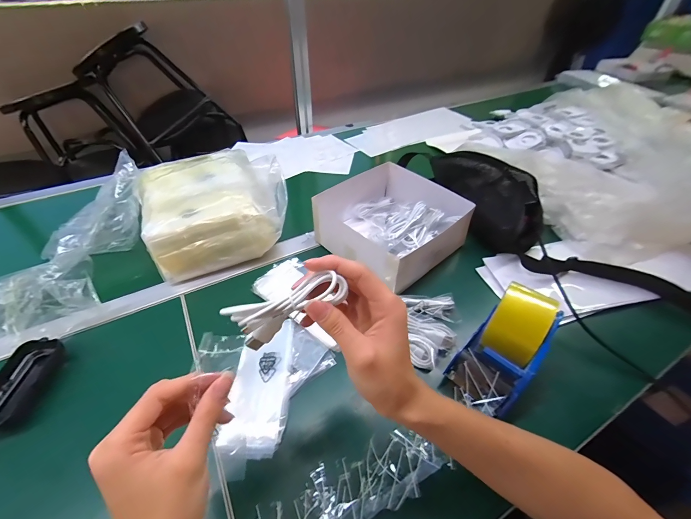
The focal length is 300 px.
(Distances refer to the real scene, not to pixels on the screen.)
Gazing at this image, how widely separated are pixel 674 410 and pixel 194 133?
6.588 ft

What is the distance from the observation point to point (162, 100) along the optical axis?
132.9 centimetres

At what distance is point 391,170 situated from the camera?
0.62m

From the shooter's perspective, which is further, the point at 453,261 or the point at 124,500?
the point at 453,261

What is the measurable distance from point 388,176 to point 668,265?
0.52 metres

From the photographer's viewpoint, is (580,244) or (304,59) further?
(304,59)

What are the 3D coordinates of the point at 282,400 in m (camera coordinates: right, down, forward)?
(-0.078, 0.173, 0.375)

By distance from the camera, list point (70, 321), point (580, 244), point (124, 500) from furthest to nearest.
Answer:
point (580, 244)
point (70, 321)
point (124, 500)

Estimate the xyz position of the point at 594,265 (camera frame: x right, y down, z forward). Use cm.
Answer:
(40.7, 1.0, 49.8)

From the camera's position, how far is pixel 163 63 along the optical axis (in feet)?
3.98

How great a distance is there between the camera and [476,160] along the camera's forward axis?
2.025 feet

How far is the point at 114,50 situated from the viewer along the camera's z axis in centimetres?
111.9

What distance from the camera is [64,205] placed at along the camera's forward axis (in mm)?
1518

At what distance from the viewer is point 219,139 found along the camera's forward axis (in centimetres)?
154.2

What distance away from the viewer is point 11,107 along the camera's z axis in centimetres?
104.0

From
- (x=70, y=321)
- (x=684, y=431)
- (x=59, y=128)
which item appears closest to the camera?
(x=70, y=321)

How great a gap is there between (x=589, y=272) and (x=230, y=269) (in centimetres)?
60.9

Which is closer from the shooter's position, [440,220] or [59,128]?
[440,220]

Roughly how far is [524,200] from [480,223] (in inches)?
3.23

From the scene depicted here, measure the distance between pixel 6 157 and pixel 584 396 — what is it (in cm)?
266.3

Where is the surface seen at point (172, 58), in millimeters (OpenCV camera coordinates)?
(-789, -916, 1388)

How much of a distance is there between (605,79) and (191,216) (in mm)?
1543

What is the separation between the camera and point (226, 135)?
1.53m
